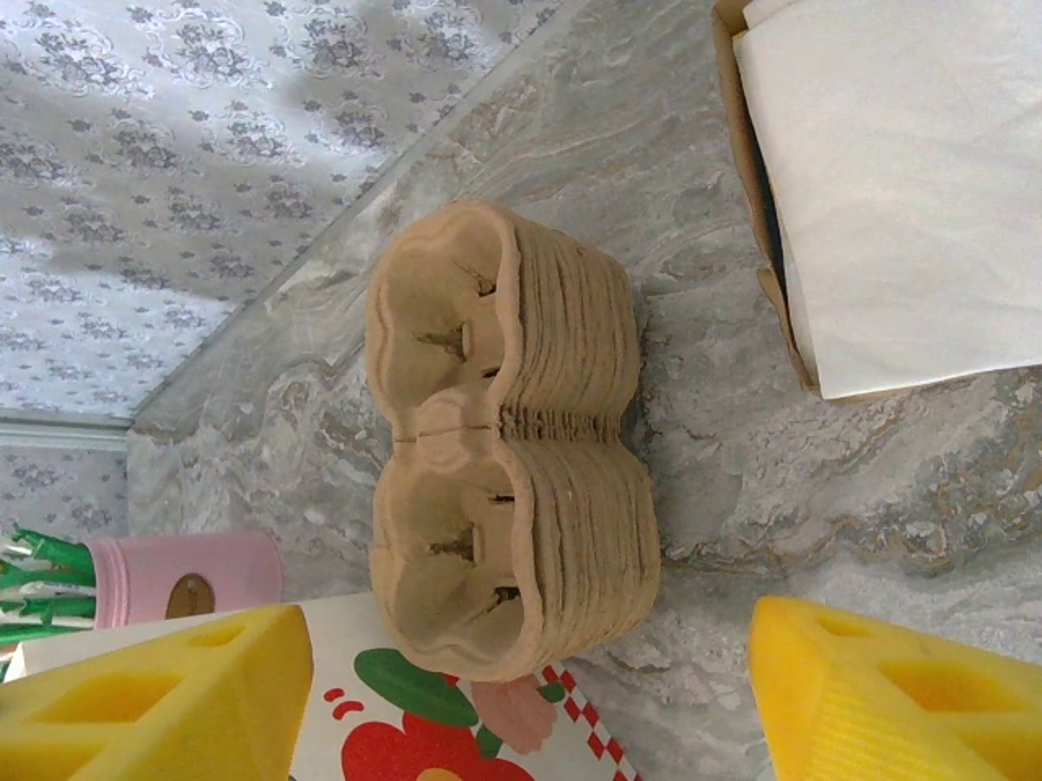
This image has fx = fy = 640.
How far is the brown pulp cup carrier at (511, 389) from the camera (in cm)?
27.0
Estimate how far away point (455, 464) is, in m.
0.286
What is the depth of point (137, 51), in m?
0.443
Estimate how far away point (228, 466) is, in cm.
70.0
